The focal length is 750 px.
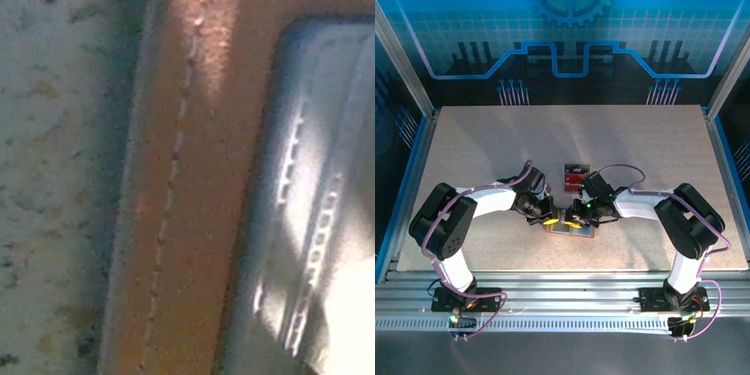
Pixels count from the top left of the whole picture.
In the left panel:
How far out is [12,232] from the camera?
72 mm

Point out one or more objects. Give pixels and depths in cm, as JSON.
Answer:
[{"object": "tan card holder", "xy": [176, 201], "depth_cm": 7.0}]

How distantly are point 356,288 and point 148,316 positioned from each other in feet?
0.081

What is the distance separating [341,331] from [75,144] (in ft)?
0.127

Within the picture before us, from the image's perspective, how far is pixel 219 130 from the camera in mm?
68

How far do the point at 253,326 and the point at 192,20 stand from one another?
0.034m

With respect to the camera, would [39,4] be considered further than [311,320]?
No

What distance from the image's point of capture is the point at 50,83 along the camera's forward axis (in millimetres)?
66

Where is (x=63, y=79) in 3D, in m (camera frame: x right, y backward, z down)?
(-0.010, -0.067, -0.009)

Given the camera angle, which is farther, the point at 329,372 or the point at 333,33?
the point at 329,372

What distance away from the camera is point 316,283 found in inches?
3.18

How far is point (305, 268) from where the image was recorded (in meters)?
0.079

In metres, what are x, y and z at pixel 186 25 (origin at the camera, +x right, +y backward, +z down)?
(0.000, -0.062, -0.013)

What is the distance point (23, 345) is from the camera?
0.257 ft

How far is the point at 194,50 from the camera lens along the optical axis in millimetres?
63

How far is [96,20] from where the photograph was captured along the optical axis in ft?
0.214
